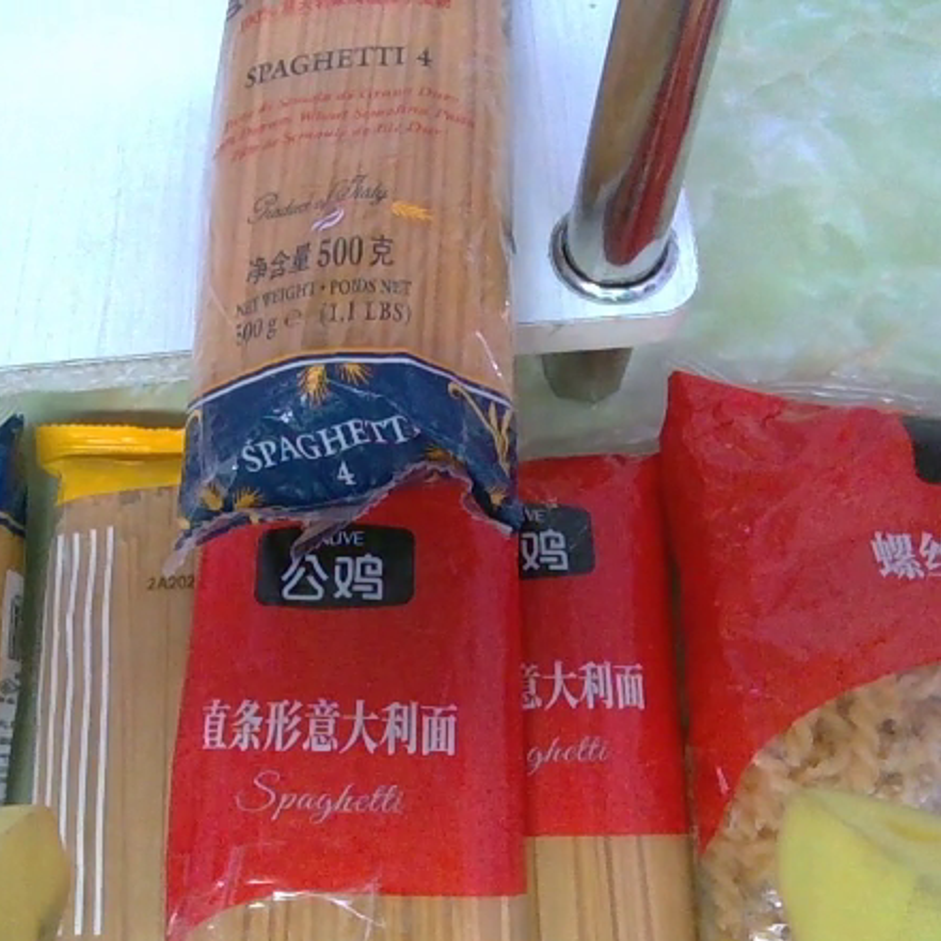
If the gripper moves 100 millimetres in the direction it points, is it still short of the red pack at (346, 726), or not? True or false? false
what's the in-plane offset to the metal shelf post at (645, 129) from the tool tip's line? right 44 millimetres and up 73 millimetres
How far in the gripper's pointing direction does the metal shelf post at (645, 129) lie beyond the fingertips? 105 millimetres
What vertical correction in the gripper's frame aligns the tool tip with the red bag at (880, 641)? down 38 millimetres
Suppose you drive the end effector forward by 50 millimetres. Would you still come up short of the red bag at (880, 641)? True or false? true
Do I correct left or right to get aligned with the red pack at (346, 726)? left
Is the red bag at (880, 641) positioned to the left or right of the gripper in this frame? right
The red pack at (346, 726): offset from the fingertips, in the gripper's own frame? left 15 millimetres, down 53 millimetres and forward 85 millimetres
